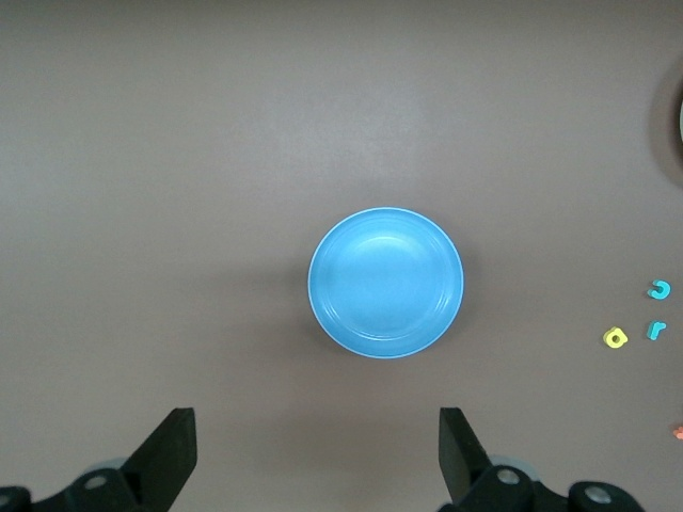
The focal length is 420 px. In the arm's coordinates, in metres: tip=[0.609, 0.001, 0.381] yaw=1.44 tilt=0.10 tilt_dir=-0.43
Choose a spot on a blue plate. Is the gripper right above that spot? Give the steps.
Blue plate: at (385, 272)
Going straight down, the gripper lands at: (345, 253)
Offset right in the picture ≈ 0.052 m
Offset up in the picture ≈ -0.026 m
Picture right, in the arm's axes = (cos(yaw), sin(yaw)) = (cos(1.44), sin(1.44)) = (0.130, 0.991)
Picture up, in the arm's axes = (-sin(yaw), cos(yaw)) = (-0.991, 0.130)
Move = offset right × picture right + offset up × picture up = 0.052 × (0.130, 0.991) + (-0.026) × (-0.991, 0.130) = (0.033, 0.048) m
Target = tip + move = (0.609, 0.001) + (0.033, 0.048) = (0.642, 0.049) m
Distance to move = √(0.033² + 0.048²) = 0.058 m
Lined up (within 0.02 m)? 0.058 ≥ 0.02, so no
